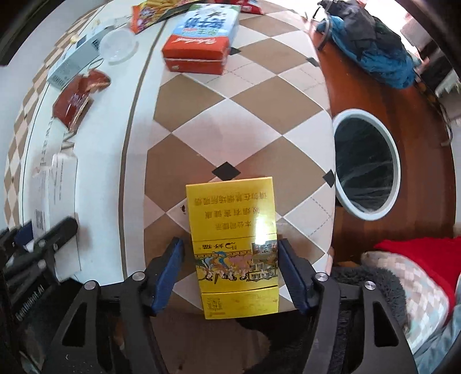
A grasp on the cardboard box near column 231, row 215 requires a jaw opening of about 0.051 meters.
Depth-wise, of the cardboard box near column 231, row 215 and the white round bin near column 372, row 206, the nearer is the cardboard box.
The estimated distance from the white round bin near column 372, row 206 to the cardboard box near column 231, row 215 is 0.404 meters.
